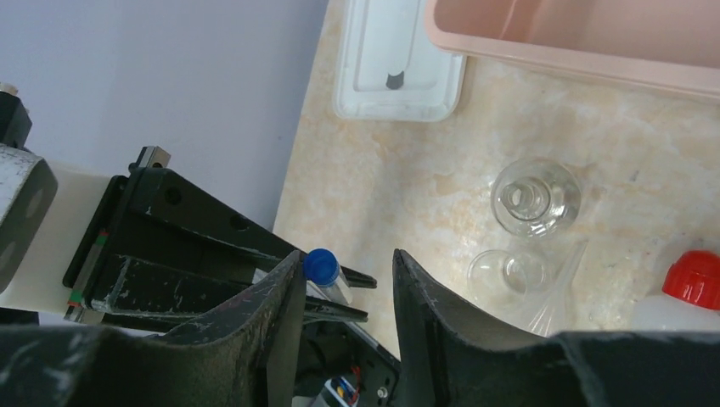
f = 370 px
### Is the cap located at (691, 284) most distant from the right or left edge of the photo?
left

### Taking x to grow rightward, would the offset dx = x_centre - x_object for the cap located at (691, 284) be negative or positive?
negative

